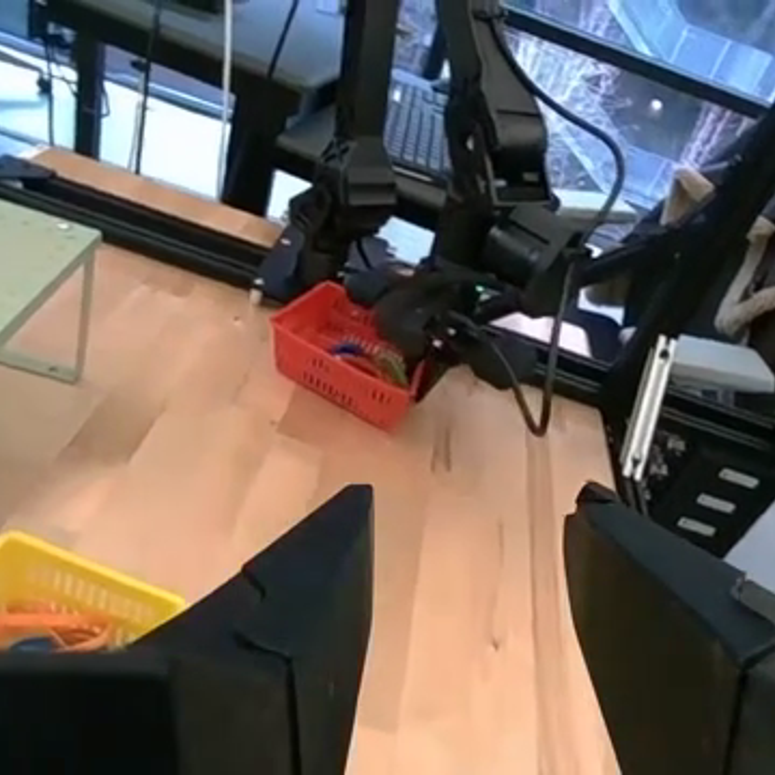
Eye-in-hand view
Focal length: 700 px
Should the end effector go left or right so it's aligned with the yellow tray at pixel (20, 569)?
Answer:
left
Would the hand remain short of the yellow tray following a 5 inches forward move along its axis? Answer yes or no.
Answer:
yes
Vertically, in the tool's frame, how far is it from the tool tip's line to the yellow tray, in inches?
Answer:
down 6.8
